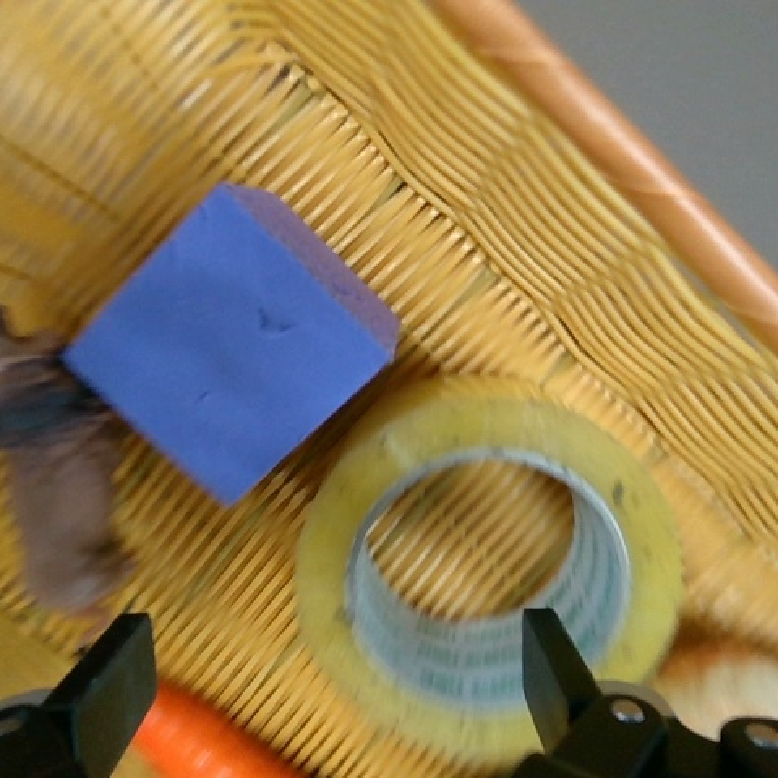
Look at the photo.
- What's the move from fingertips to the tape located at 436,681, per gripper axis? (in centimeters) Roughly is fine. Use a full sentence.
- To touch the tape located at 436,681, the robot must shift its gripper 3 cm right, 4 cm down and 3 cm forward.
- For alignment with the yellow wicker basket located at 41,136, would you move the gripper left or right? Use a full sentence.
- Aligning the TCP with the yellow wicker basket located at 41,136 requires a shift to the left.
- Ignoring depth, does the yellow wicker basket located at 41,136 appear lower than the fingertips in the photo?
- No.
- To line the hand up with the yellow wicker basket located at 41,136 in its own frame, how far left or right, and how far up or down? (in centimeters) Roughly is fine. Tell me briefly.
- Move 8 cm left and 13 cm up.
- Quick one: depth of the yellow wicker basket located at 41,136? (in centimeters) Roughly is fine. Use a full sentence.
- The image puts the yellow wicker basket located at 41,136 at a depth of 17 cm.
